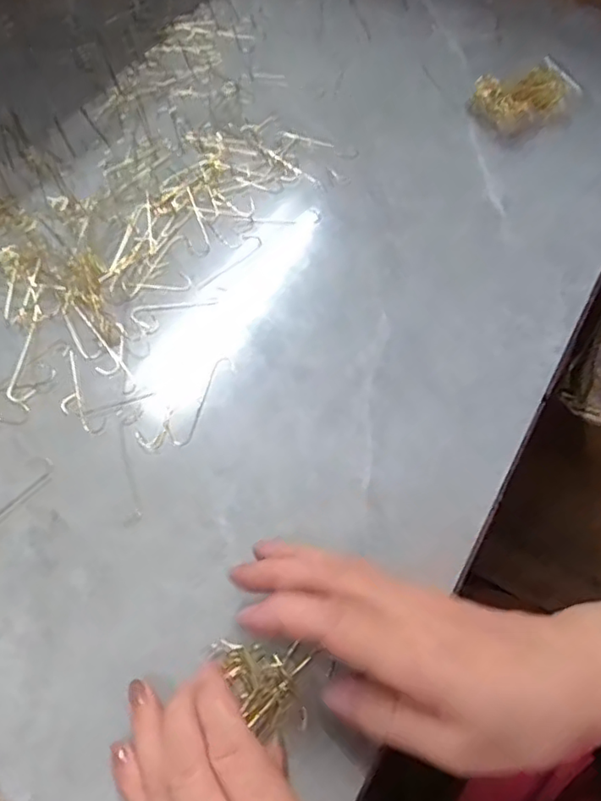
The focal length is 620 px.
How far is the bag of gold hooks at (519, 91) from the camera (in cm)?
48.7
